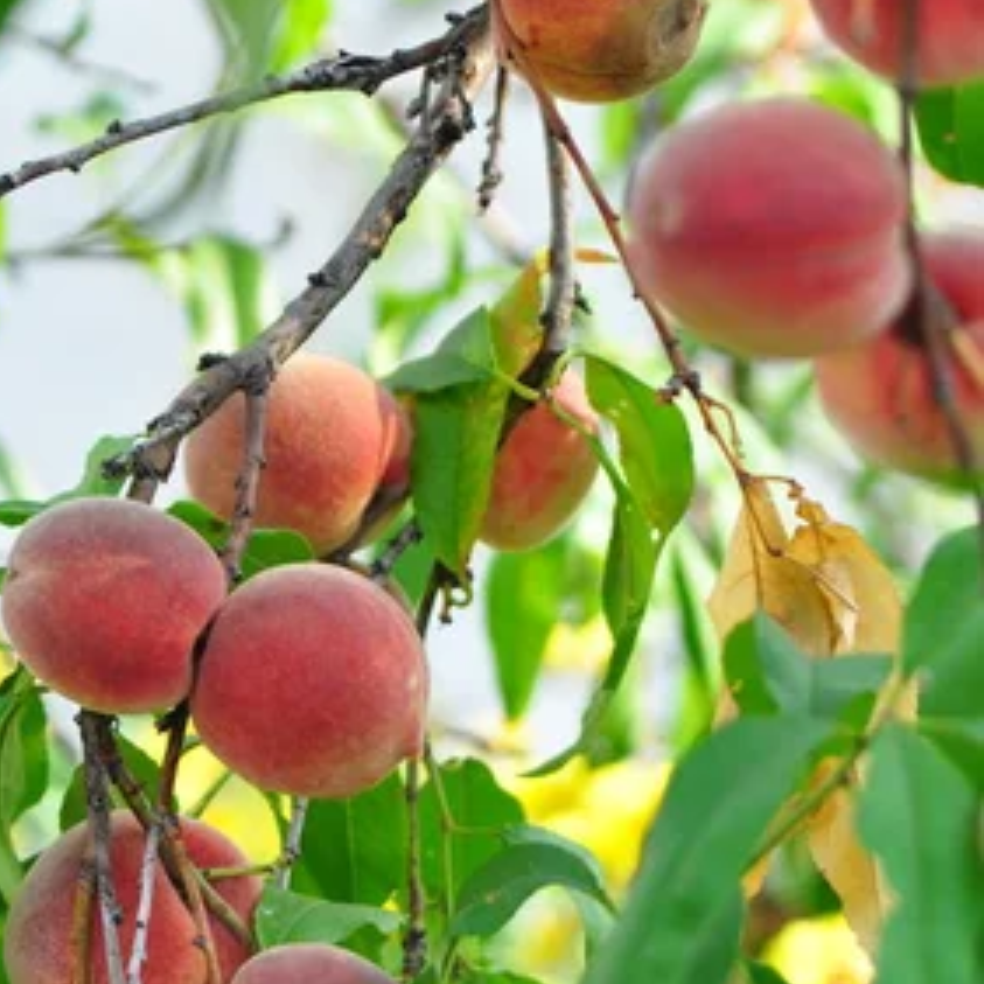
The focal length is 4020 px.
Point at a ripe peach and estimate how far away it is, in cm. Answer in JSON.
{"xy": [772, 229], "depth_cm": 82.5}
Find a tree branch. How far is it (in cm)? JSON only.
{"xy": [180, 117], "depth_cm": 99.5}
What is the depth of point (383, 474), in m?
1.098
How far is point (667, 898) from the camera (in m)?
0.806
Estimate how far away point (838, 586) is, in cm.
105.4
